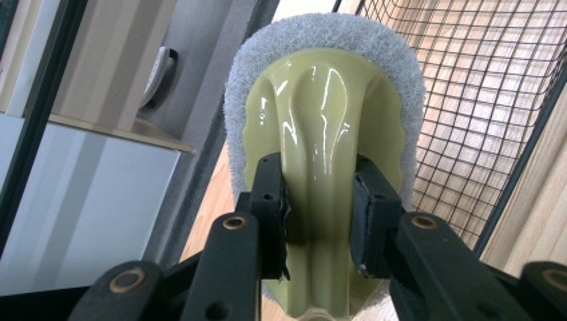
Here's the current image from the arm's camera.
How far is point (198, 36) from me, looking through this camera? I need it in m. 1.67 m
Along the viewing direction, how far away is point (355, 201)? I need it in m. 0.09 m
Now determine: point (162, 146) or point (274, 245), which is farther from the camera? Point (162, 146)
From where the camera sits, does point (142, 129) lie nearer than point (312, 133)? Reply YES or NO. NO
